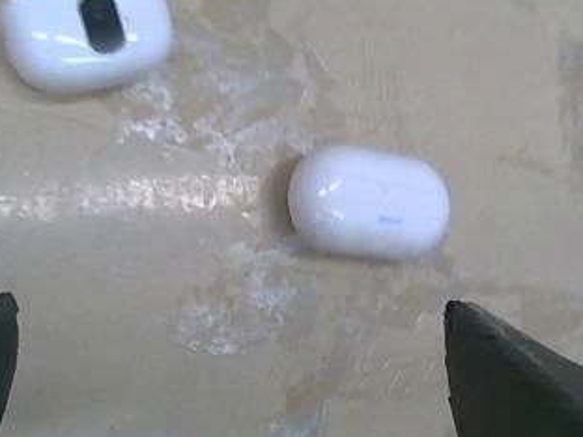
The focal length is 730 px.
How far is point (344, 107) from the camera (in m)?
0.290
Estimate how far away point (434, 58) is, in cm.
31.6
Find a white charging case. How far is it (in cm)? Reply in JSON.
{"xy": [83, 12], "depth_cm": 22.0}
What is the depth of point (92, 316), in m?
0.233
